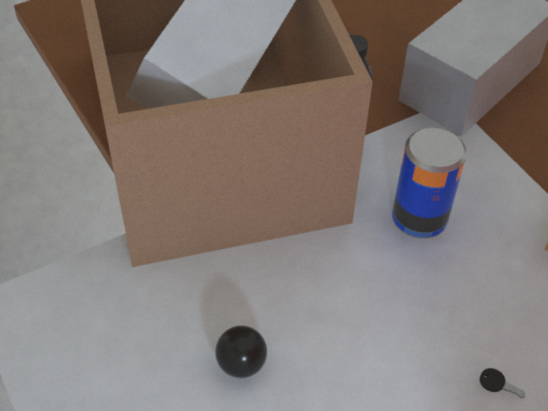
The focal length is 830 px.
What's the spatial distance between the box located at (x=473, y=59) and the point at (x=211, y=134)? approximately 39.0 cm
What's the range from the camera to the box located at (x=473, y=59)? approximately 102.7 cm
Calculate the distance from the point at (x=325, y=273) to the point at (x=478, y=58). approximately 33.5 cm
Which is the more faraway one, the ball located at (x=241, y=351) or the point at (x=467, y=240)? the point at (x=467, y=240)
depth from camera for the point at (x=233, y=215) approximately 91.3 cm
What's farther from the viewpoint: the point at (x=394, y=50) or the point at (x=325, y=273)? the point at (x=394, y=50)
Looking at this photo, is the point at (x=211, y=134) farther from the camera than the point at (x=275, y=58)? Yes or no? no
